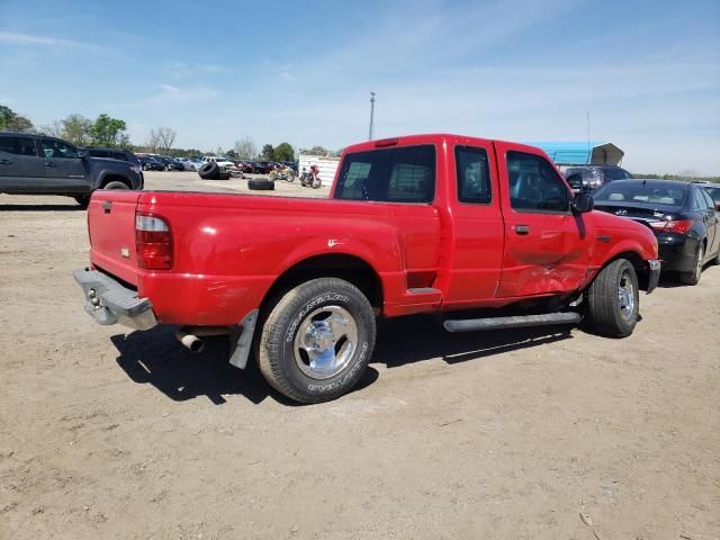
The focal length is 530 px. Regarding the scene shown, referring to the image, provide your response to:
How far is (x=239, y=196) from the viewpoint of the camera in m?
3.25

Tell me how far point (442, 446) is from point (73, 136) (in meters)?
90.6

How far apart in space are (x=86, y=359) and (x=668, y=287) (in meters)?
8.53

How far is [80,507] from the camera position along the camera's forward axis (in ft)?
8.02

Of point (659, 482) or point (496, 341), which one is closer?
point (659, 482)

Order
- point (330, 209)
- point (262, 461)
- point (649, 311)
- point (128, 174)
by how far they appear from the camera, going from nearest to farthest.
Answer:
1. point (262, 461)
2. point (330, 209)
3. point (649, 311)
4. point (128, 174)

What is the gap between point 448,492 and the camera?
273 centimetres

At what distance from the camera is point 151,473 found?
276 centimetres

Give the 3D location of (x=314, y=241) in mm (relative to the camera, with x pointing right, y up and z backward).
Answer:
(-292, 184, -3422)

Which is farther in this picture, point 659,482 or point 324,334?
point 324,334

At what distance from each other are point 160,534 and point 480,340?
3.73 meters

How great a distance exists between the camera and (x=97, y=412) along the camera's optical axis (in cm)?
337

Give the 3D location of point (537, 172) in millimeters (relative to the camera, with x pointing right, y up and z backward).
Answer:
(1637, 899, -4926)

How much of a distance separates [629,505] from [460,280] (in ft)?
6.43

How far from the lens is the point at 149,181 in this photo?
2928cm

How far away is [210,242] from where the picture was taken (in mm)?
3066

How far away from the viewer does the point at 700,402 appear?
13.4ft

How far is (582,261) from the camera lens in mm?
5195

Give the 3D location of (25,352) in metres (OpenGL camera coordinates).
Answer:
(-2.65, -0.65, -4.22)

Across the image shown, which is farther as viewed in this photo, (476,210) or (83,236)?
(83,236)

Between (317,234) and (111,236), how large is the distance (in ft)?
4.66

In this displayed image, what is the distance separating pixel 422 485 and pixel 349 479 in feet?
1.25

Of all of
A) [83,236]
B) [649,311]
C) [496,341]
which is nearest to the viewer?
[496,341]
